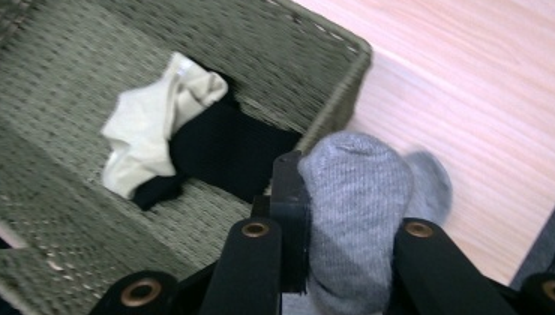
the black sock near (227, 152) vs the basket near (339, 92) depth delta = 3.8 inches
the grey sock near (354, 204) z-depth = 3.0 inches
excess range of the spot at (458, 186) relative to the spot at (351, 192) = 8.3 inches
